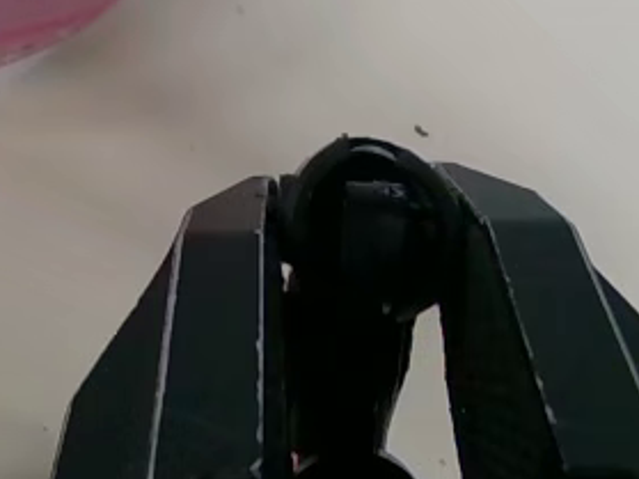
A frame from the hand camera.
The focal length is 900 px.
1. Range to the point at (237, 191)? Measure in centimetres. Just the number.
10
2. From where the camera stands, is the point at (264, 198) or the point at (521, 344) closer?
point at (521, 344)
3. how far away is the point at (232, 250) from the camera in this shot
Measure in centimetres. Just the number.
8
4. How far is the point at (76, 429) from me, looking through this camera? Measure in centimetres. Just the number.
6
